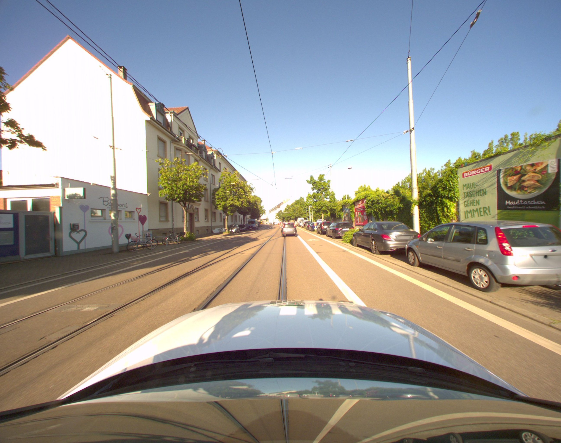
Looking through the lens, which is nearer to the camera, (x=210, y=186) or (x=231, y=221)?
(x=210, y=186)

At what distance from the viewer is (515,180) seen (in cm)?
704

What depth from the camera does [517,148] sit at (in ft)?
22.0

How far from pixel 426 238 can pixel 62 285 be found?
1057cm

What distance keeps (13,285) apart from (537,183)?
644 inches

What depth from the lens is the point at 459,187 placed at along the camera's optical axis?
927cm

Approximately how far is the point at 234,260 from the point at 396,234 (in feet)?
22.1

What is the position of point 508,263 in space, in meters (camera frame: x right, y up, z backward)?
(4.28, -0.82, -4.01)

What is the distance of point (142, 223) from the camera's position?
58.5 ft

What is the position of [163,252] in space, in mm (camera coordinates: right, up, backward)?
(-7312, -1937, -12672)

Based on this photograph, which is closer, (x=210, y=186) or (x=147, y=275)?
(x=147, y=275)

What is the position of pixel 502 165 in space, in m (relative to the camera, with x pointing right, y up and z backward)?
(7.73, 1.93, -7.46)

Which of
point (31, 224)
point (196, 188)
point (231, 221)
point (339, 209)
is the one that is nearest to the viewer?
point (31, 224)

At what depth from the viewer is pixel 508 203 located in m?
7.30

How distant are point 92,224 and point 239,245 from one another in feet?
30.1

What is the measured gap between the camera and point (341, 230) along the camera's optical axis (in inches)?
668

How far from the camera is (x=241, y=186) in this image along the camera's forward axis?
32872 mm

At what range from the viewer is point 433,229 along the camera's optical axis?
20.1 feet

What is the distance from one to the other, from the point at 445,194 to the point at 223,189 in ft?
96.7

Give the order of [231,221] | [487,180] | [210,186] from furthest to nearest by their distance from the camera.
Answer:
[231,221] > [210,186] > [487,180]

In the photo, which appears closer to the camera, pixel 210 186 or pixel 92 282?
pixel 92 282

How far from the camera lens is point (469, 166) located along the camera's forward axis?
8.75 m

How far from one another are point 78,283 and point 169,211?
687 inches
